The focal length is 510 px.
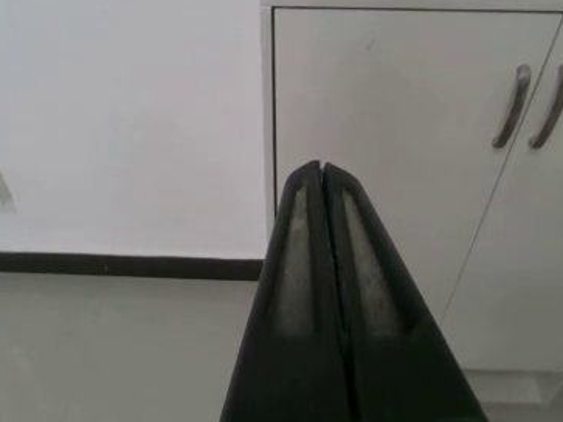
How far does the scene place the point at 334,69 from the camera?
1.514 feet

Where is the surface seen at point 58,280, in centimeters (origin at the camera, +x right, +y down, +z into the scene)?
(-50.9, 15.7, 115.8)

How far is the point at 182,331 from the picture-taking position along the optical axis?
1.07m

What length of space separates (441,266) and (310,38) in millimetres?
378

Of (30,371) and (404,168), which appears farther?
(30,371)

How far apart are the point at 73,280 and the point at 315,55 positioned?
3.009 ft

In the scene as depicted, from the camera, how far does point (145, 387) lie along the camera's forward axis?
995 mm

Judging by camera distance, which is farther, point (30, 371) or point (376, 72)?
point (30, 371)

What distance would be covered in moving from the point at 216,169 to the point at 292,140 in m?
0.43

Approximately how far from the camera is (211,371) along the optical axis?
3.340ft

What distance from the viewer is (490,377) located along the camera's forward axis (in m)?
0.99

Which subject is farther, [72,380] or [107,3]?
[72,380]

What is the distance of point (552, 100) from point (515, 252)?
0.23 m

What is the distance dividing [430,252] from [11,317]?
0.91m

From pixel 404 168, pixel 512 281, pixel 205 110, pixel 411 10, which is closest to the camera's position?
pixel 411 10

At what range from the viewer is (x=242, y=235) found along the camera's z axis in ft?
3.48

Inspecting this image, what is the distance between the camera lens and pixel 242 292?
1.13 metres

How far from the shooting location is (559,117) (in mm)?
491

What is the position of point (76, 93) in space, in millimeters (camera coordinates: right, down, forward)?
(-336, -192, 828)

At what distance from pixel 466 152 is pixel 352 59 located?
171 millimetres

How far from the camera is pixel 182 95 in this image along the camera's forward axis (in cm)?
82.1

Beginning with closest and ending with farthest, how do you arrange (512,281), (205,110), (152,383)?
(512,281)
(205,110)
(152,383)

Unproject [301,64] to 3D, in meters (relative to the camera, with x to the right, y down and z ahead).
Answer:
(0.018, -0.132, 0.458)
